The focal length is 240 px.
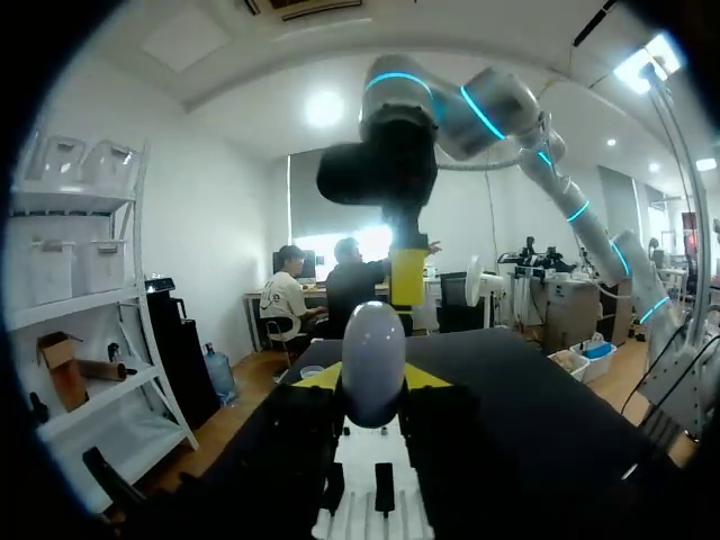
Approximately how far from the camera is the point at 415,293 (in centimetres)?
17.3

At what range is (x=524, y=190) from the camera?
256.1 centimetres

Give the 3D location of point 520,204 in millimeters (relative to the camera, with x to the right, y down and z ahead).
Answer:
(1992, -947, 2601)

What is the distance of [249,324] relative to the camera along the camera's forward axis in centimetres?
243.4

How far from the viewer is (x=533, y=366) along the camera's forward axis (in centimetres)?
43.9

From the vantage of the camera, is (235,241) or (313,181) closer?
(235,241)

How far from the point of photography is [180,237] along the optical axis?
1.51m

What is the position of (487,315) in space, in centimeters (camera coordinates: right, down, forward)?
(76.7, 26.5, 140.7)

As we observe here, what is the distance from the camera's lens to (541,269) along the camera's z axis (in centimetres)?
172.6

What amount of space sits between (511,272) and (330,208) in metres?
2.34

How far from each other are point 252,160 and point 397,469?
10.648ft

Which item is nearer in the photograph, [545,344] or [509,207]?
[545,344]

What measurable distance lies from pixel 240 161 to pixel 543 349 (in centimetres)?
379.3

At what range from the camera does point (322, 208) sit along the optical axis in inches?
116.69

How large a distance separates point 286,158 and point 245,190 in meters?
0.90

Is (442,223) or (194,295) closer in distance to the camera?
(194,295)

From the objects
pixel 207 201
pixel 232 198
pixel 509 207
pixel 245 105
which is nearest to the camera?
pixel 245 105

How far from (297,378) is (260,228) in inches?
105.80

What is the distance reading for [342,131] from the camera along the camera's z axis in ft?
7.96

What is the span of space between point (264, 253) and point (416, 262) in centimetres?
304.7

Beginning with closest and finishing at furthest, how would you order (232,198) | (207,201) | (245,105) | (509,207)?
(245,105), (207,201), (232,198), (509,207)

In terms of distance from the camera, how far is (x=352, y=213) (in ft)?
9.57

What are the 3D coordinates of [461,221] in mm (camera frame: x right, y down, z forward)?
(1143, -681, 2772)
